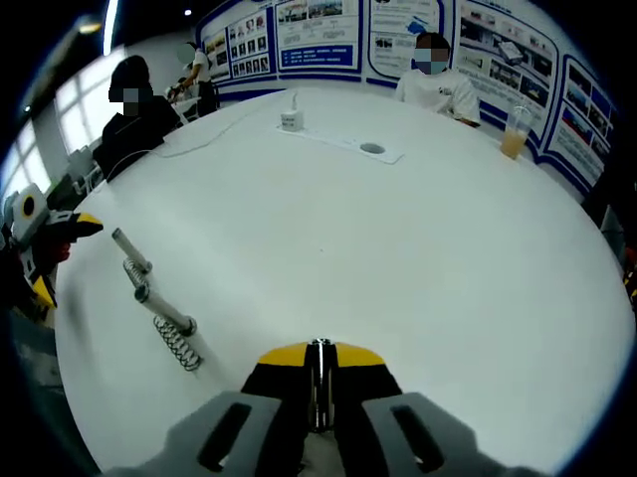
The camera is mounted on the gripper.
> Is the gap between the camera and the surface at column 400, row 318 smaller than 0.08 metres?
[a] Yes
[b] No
b
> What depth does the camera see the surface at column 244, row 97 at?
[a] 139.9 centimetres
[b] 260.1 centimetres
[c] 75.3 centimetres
b
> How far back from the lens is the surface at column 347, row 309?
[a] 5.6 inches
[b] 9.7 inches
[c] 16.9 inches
a
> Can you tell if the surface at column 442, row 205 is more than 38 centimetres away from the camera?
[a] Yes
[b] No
b
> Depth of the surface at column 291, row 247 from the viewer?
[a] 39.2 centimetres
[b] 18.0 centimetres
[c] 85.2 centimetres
b
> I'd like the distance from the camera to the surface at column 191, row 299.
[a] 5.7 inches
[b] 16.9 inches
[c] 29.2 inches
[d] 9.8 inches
a
